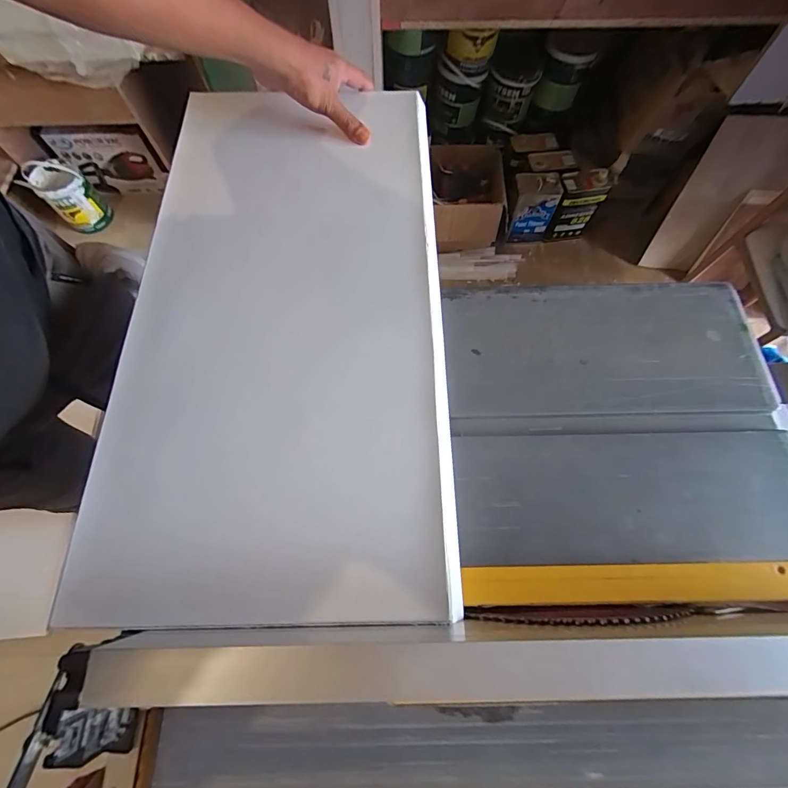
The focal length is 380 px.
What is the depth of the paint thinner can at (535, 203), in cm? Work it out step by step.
Edge pixels: (535, 173), (535, 241)
True size ≈ 24.3 cm
Size in pixels = 241 - 173 = 68 px
Distance = focal length × true size / size in pixels = 380 × 24.3 / 68 = 135.8 cm
